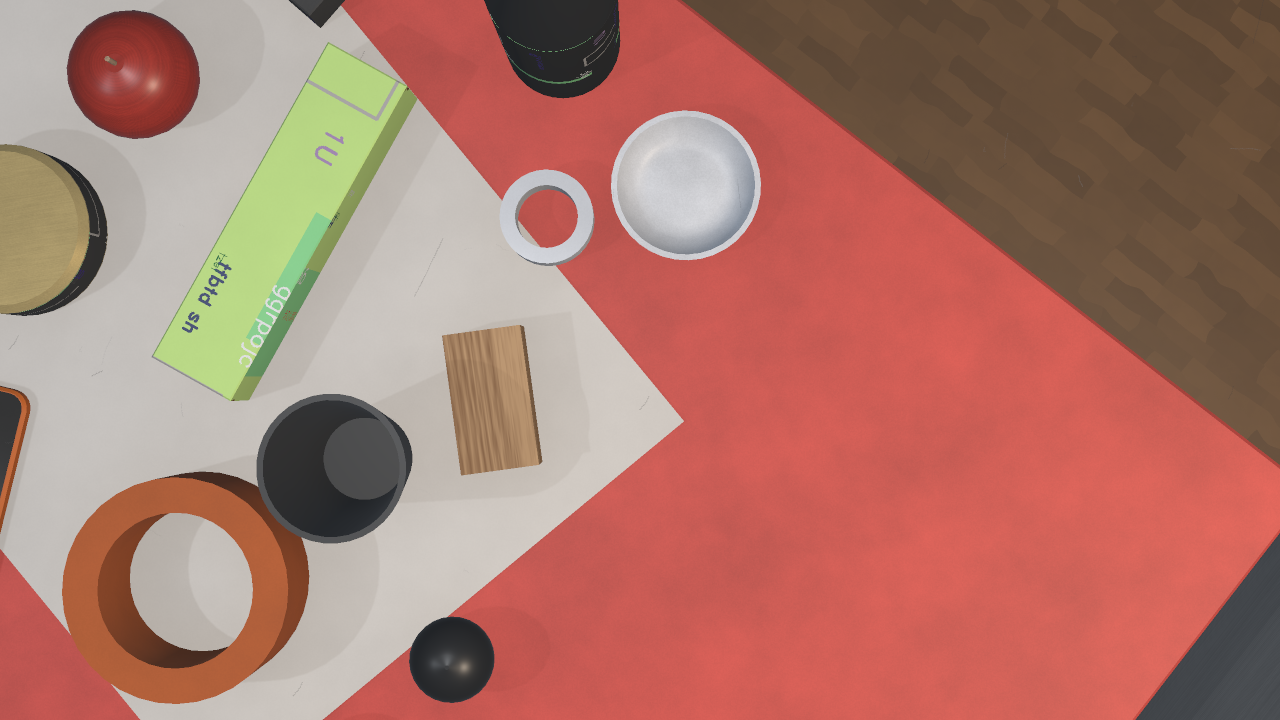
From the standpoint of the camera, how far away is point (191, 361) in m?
0.764

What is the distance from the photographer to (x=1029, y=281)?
0.804 m

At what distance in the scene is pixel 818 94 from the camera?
5.258 feet

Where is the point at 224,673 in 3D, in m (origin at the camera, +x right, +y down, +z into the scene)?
(-0.203, 0.153, 0.752)

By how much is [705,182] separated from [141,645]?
0.370 meters

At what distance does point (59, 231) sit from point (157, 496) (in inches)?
5.59

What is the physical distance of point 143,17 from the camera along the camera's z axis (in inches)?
29.85

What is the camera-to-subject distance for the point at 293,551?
776mm

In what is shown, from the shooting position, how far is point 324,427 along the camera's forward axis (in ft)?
2.550

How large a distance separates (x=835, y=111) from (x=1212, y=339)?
45.7 cm

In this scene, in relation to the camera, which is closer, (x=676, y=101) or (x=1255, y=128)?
(x=676, y=101)

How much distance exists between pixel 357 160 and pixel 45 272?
165mm

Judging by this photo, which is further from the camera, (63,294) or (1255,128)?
(1255,128)

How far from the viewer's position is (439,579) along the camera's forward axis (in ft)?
2.627

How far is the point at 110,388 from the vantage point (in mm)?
802

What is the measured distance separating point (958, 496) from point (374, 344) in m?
0.314

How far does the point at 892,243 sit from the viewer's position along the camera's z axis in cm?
80.4

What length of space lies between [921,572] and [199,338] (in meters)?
0.386

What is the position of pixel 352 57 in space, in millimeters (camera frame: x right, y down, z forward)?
(-143, -150, 766)

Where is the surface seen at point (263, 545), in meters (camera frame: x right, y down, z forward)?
(-0.184, 0.091, 0.753)
